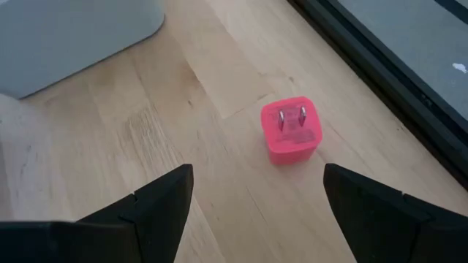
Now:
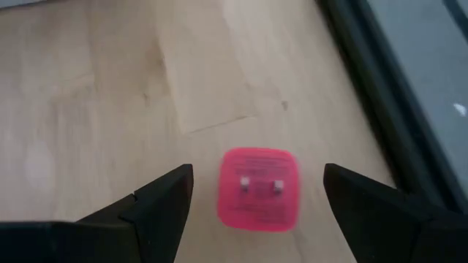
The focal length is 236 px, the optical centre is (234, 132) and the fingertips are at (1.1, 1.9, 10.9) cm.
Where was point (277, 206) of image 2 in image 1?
[305, 130]
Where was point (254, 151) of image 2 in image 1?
[280, 103]
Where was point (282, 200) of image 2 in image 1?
[308, 124]
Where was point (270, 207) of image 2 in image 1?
[300, 132]
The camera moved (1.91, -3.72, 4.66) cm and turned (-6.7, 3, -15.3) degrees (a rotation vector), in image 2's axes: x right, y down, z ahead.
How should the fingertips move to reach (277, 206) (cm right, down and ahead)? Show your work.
In image 1: (305, 130)
Lens distortion: small
Corrected for the turn = (305, 130) rotated by (6.7, -3, 15.3) degrees = (294, 120)
Shift in y = 120 - 206 = -86 px
Pixels from centre = 120 - 132 = -12 px
Depth = (focal length * move down - pixels from centre * move ahead) / shift = (236 * (-3.72) - (-12) * 4.66) / (-86) = (-877.92 - (-55.92)) / (-86) = -822 / (-86) = 9.6 cm
Right of the camera = (x - centre x) * depth / focal length = (277 - 234) * 9.6 / 236 = 1.7 cm
Down from the camera = (y - centre y) * depth / focal length = (206 - 132) * 9.6 / 236 = 3.0 cm
Offset = (right, down, depth) - fingertips = (1.7, 3.0, 9.6) - (1.1, 1.9, 10.9) = (0.6, 1.1, -1.3) cm
If I closed now, would that point be between the fingertips? yes
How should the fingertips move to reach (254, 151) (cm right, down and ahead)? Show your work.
In image 1: (280, 103)
Lens distortion: small
Corrected for the turn = (280, 103) rotated by (6.7, -3, 15.3) degrees = (278, 87)
Shift in y = 87 - 151 = -64 px
Pixels from centre = 87 - 132 = -45 px
Depth = (focal length * move down - pixels from centre * move ahead) / shift = (236 * (-3.72) - (-45) * 4.66) / (-64) = (-877.92 - (-209.7)) / (-64) = -668.22 / (-64) = 10.4 cm
Right of the camera = (x - centre x) * depth / focal length = (254 - 234) * 10.4 / 236 = 0.9 cm
Down from the camera = (y - centre y) * depth / focal length = (151 - 132) * 10.4 / 236 = 0.8 cm
Offset = (right, down, depth) - fingertips = (0.9, 0.8, 10.4) - (1.1, 1.9, 10.9) = (-0.2, -1.1, -0.5) cm
If I closed now, would that point be between the fingertips? maybe
